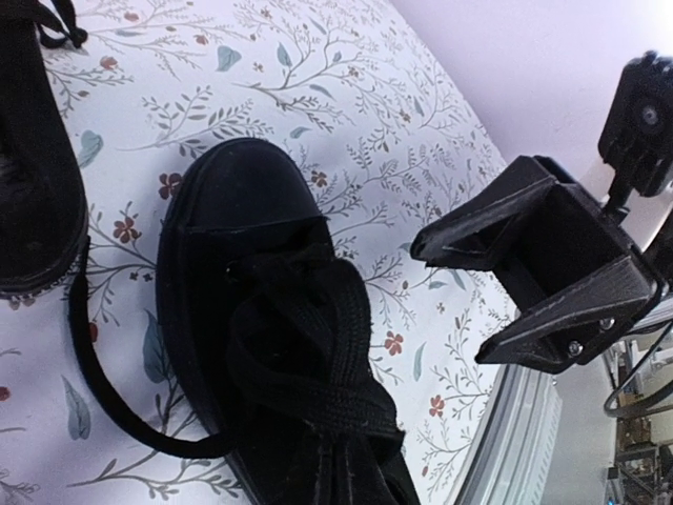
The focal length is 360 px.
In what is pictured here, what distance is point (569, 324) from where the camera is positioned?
0.111 m

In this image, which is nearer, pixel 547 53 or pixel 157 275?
pixel 157 275

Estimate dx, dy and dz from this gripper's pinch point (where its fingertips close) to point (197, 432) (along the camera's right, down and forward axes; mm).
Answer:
(-60, 30, 43)

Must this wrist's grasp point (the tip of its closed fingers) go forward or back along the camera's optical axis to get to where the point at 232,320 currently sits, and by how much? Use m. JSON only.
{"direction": "forward", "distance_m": 0.031}

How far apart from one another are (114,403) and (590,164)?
71.8 centimetres

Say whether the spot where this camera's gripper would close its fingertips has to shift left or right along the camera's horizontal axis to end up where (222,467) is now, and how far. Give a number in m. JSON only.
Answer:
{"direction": "left", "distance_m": 0.050}

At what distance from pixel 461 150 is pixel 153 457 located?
0.452 m

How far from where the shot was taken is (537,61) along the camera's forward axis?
0.482 metres

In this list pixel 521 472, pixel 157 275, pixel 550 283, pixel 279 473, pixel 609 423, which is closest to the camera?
pixel 279 473

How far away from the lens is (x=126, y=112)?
0.546 feet

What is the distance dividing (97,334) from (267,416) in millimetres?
79

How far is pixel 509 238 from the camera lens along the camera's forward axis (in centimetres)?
17.1

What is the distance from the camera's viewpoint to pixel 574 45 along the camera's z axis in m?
0.435

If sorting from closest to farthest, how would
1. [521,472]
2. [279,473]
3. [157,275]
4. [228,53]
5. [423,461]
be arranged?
[279,473], [157,275], [423,461], [228,53], [521,472]

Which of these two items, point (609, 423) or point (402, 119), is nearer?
point (402, 119)

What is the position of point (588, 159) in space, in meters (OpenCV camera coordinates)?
(0.458, -0.158, 0.520)

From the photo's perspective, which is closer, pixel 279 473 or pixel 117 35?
pixel 279 473

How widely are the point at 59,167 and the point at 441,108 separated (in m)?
0.457

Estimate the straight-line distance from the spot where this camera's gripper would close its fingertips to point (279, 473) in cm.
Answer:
4.6

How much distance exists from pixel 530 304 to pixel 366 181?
0.520 ft

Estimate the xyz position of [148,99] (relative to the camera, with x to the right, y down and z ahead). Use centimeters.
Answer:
(-10.7, -8.6, 17.8)

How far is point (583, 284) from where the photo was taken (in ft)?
0.372

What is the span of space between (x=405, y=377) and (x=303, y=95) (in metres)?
0.225

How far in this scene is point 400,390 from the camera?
22.1cm

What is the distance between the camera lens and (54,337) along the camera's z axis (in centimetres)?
11.2

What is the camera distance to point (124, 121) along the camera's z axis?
6.47 inches

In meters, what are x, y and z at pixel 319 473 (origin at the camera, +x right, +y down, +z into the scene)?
(-0.003, 0.047, 0.064)
